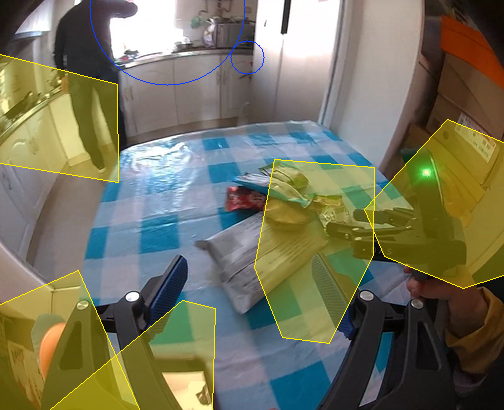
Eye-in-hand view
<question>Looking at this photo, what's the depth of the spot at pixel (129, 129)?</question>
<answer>About 1403 mm</answer>
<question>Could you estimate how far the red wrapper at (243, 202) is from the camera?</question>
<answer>About 259 mm</answer>
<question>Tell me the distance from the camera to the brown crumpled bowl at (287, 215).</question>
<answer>About 226 mm</answer>
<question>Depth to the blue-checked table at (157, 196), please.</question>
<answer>About 282 mm</answer>
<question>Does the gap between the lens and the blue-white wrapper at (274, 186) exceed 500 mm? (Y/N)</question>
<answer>N</answer>
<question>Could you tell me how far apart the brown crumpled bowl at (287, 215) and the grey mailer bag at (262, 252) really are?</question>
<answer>About 56 mm</answer>
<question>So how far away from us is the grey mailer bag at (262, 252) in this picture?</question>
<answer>About 202 mm</answer>
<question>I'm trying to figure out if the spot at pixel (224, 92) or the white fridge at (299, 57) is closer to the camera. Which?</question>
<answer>The white fridge at (299, 57)</answer>
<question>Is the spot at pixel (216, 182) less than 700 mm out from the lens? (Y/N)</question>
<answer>Y</answer>
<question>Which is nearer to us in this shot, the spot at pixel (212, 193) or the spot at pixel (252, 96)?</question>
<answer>The spot at pixel (212, 193)</answer>
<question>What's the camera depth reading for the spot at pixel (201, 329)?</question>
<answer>About 155 mm</answer>
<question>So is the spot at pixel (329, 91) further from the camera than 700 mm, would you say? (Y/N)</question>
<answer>N</answer>
